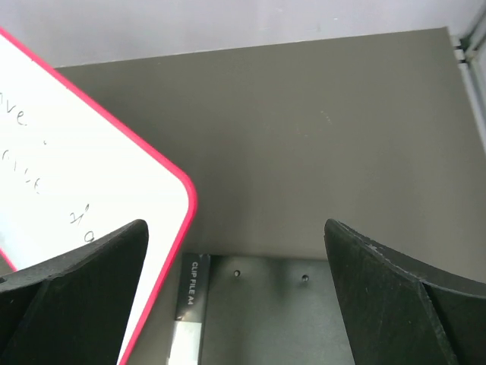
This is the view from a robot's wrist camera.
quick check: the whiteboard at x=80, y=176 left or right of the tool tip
For the whiteboard, it's left.
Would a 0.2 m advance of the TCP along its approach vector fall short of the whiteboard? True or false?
False
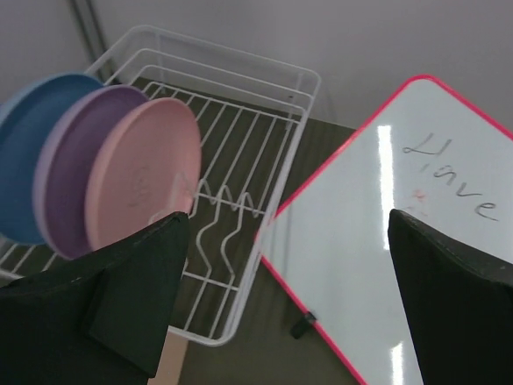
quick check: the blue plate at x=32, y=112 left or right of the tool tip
For the blue plate at x=32, y=112, it's left.
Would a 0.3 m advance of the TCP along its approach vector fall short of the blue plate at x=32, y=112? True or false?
False
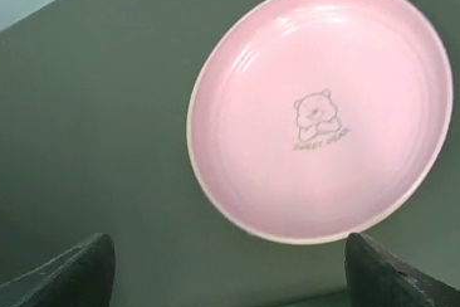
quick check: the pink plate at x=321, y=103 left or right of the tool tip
For the pink plate, it's right.
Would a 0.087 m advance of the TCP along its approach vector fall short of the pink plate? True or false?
True
